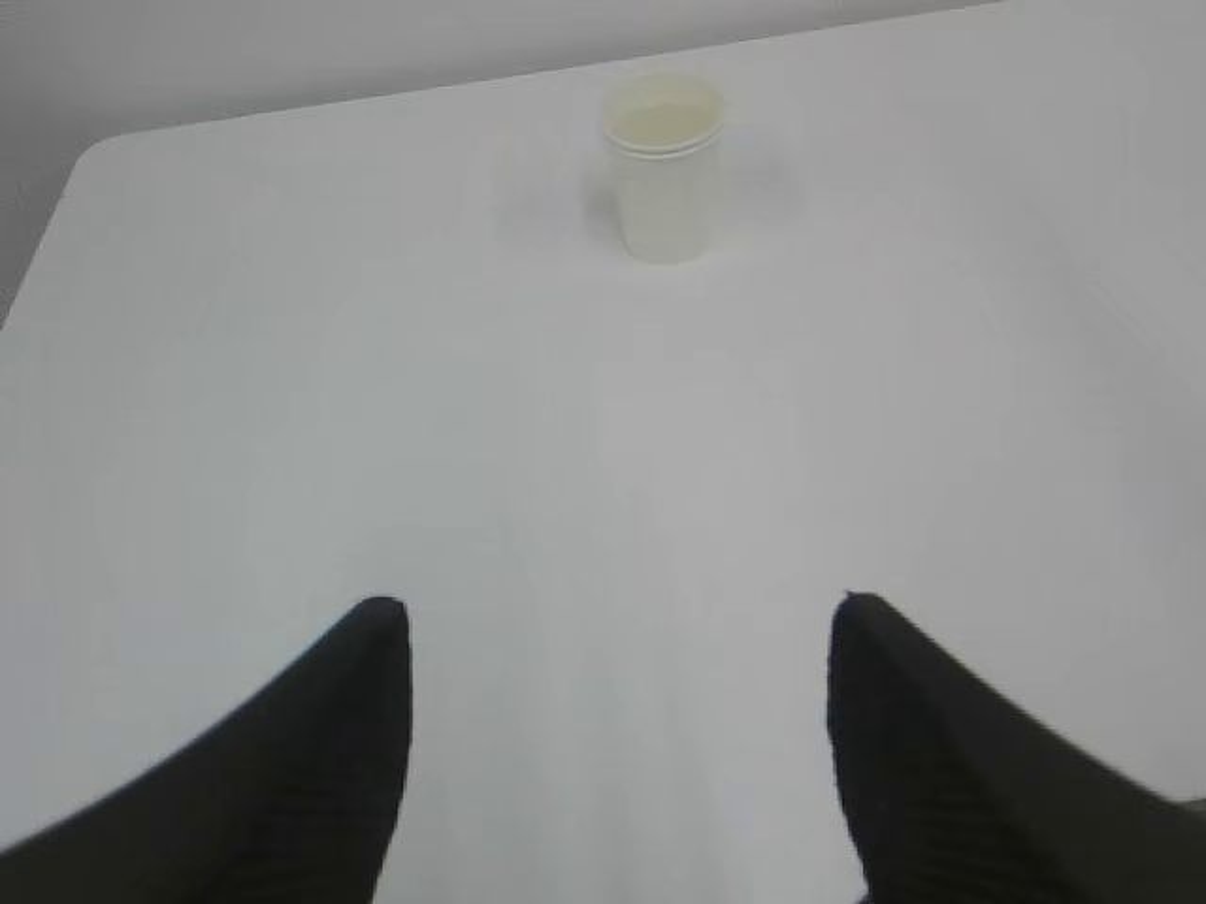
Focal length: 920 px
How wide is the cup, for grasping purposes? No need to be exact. around 55 mm
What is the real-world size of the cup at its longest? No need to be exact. around 104 mm
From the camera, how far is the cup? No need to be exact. around 511 mm
